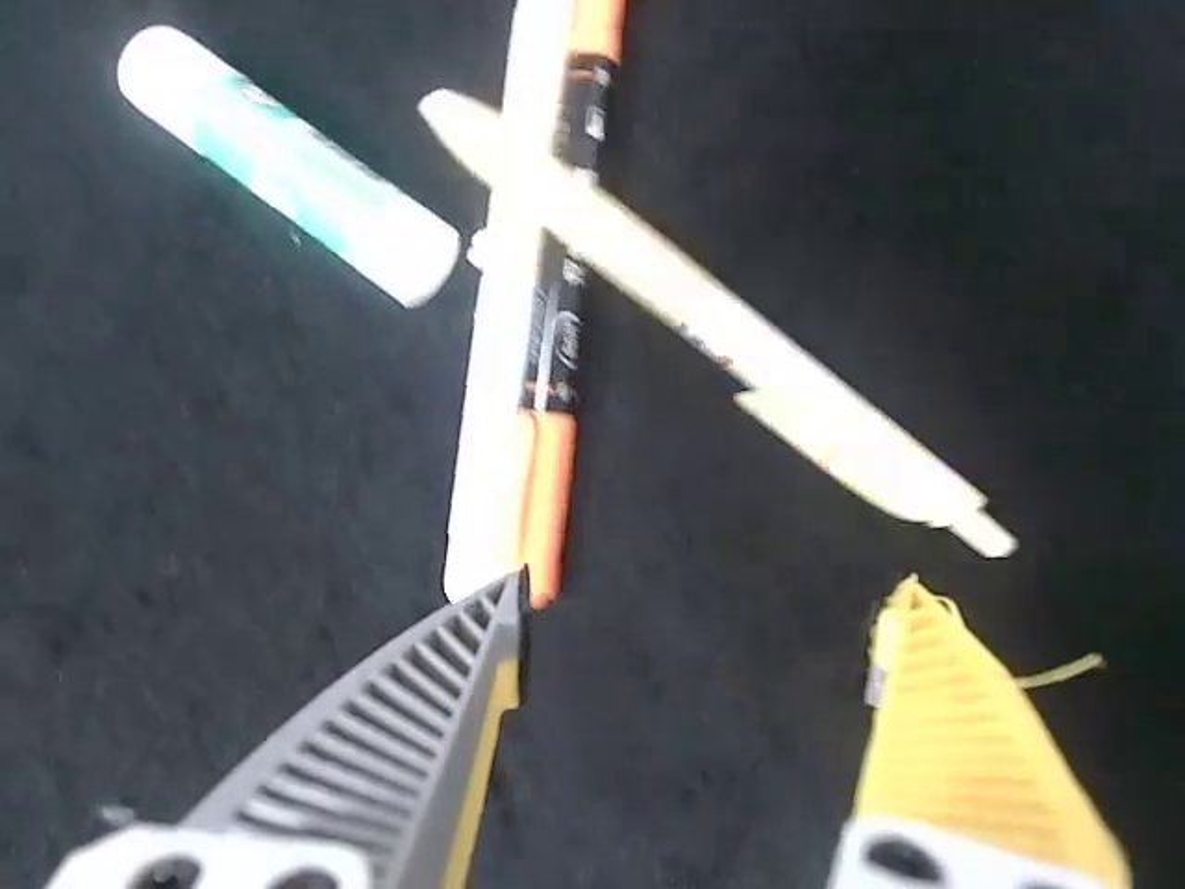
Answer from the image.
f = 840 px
[request] How wide should I open the fingers to get around the glue stick? Give it in centimetres.
[reply] 2.0
[request] Okay, and how long is the glue stick? Give it in centimetres.
[reply] 9.6
[request] Distance of the glue stick from the lens? Give it in centimetres.
[reply] 18.9
[request] Length of the straight line joining the glue stick at pixel x=280, y=165 and the orange marker at pixel x=539, y=313? Give it in centimetres.
[reply] 6.7
